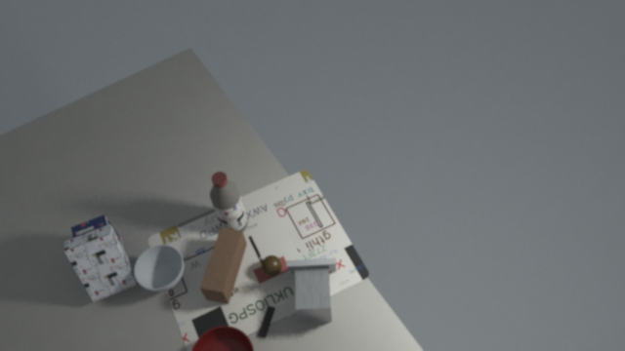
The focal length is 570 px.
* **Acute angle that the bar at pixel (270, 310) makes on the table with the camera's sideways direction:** 74°
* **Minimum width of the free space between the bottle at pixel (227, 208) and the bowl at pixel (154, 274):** 10.4 cm
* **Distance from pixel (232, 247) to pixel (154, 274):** 18.0 cm
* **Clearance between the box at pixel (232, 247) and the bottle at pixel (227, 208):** 1.5 cm
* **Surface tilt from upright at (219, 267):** 90°
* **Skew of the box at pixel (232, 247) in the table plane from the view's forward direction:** 17°
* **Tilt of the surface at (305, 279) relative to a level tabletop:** 0°
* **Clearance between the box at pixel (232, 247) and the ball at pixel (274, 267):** 4.8 cm
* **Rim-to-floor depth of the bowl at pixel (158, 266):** 4.6 cm
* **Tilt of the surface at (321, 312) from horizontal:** 89°
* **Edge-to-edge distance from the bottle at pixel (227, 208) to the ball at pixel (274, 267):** 9.4 cm
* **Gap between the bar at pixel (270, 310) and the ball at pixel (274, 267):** 5.9 cm
